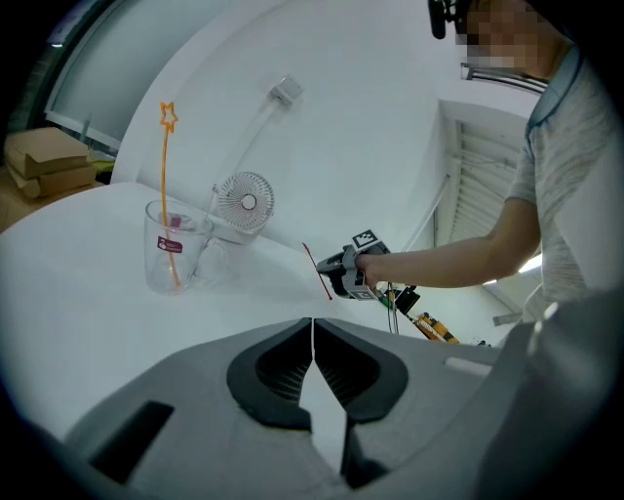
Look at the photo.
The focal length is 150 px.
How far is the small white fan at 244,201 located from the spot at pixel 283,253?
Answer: ~23.7 cm
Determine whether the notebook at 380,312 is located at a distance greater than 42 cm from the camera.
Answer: I can't see the notebook here.
